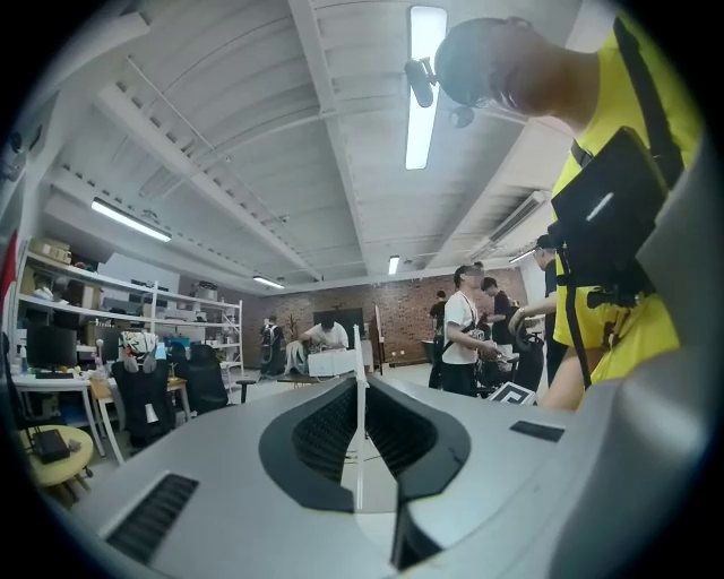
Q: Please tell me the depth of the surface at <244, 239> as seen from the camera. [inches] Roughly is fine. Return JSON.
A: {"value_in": 105}
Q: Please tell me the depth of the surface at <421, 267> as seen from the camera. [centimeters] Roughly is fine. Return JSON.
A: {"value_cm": 502}
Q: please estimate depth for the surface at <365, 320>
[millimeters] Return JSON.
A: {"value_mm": 4799}
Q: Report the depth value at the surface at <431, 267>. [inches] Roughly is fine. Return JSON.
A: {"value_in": 197}
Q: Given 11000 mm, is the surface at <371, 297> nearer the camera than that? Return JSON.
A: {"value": true}
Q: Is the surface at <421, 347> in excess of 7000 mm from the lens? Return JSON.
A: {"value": false}
